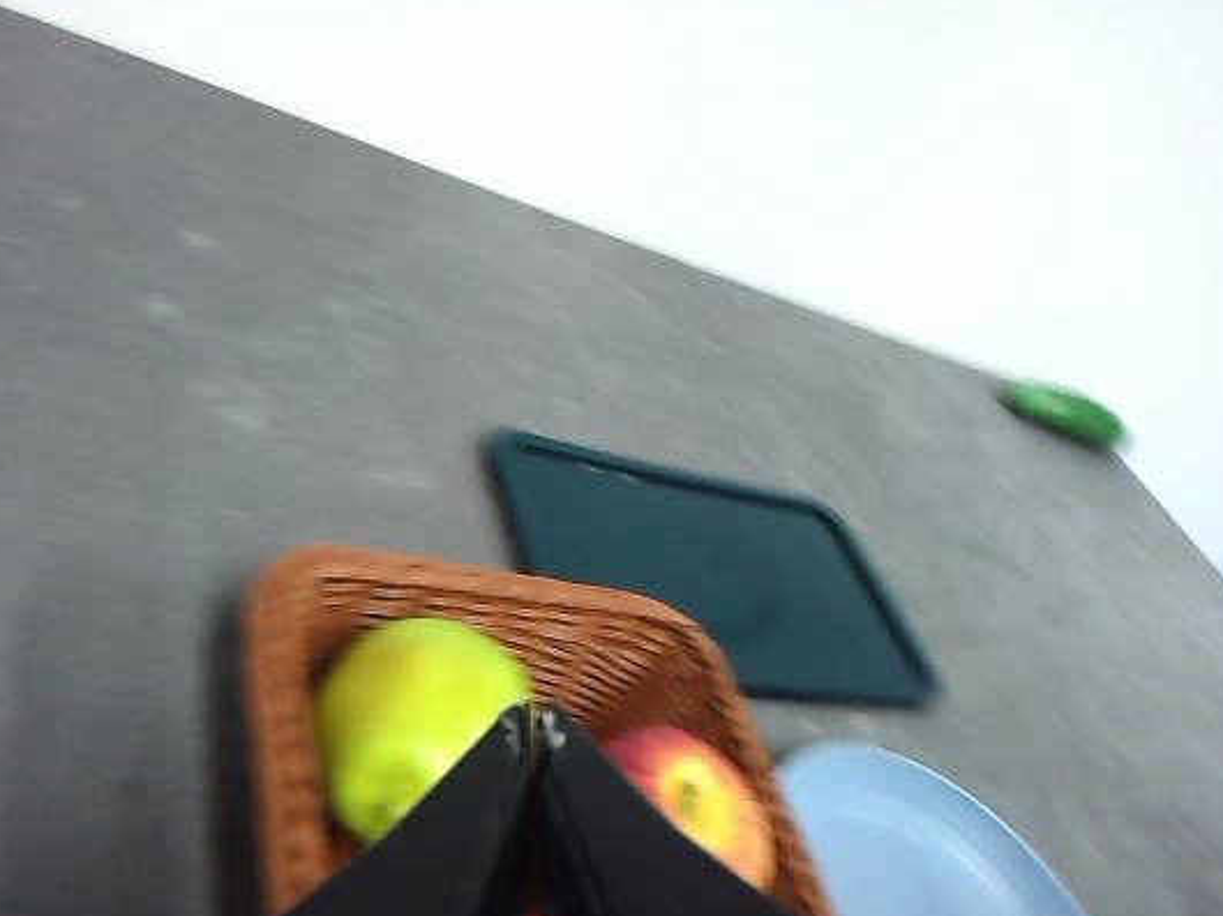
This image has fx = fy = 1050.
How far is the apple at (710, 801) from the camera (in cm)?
34.2
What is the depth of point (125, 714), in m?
0.35
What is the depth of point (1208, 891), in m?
0.60
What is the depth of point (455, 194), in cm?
77.1
